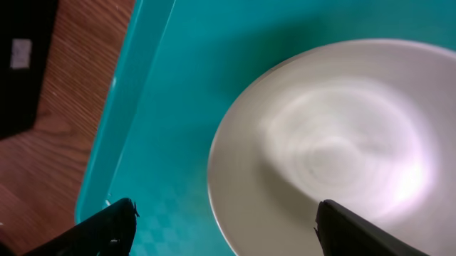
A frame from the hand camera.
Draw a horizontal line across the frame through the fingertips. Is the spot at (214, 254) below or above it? below
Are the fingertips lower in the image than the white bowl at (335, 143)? yes
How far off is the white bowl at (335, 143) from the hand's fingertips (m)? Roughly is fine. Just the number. 0.08
